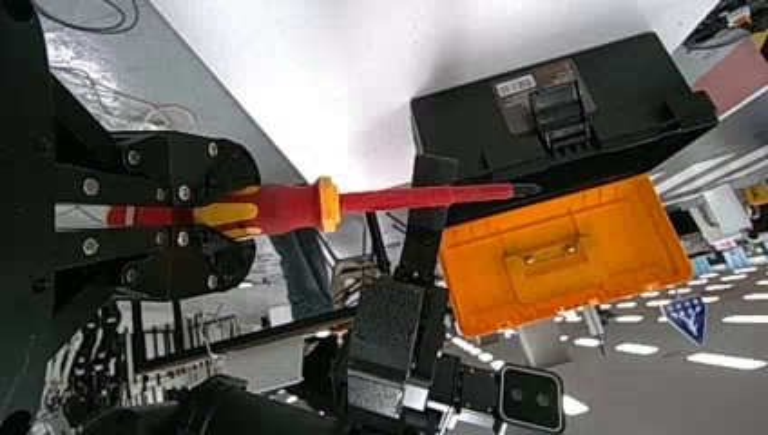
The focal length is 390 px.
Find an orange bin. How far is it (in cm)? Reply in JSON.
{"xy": [580, 249], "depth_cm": 63.4}
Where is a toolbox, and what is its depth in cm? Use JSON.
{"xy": [566, 124], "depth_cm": 47.1}
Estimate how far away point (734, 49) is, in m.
2.208
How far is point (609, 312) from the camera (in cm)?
659.0
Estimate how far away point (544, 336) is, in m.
6.386
